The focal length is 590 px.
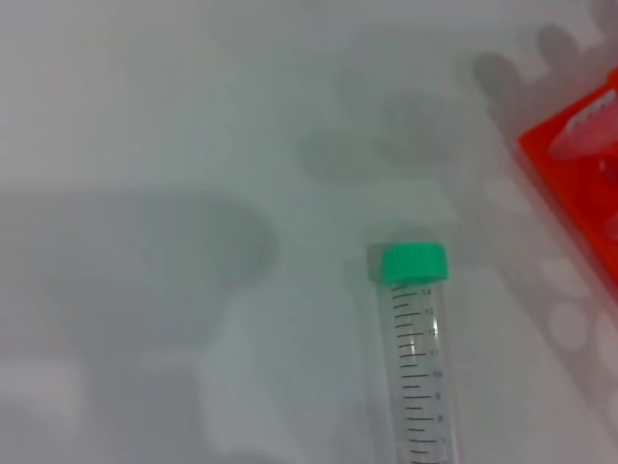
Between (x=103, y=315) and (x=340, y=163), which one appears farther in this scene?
(x=340, y=163)

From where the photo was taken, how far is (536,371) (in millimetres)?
201

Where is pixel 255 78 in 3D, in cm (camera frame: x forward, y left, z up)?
(19.9, 1.8, 5.2)

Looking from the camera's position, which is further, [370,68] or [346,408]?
[370,68]

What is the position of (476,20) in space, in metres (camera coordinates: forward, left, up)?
(0.234, -0.065, 0.083)

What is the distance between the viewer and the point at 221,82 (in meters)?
0.195

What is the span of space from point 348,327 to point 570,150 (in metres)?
0.101

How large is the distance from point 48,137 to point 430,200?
0.408 ft

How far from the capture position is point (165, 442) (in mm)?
160

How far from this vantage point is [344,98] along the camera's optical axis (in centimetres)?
20.7

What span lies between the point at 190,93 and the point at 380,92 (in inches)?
2.65

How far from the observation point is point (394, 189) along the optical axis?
20.4 cm

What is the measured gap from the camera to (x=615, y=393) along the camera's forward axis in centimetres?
20.7

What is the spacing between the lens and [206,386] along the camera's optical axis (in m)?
0.167

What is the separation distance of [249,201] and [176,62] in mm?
52

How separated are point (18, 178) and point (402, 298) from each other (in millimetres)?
118

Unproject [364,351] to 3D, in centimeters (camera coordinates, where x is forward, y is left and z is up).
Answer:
(18.4, -1.7, -3.7)

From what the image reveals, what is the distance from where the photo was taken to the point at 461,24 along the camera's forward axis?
0.231 m

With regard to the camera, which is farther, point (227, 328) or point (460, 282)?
point (460, 282)

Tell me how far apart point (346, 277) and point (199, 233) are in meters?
0.048

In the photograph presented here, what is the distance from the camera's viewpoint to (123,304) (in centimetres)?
16.7
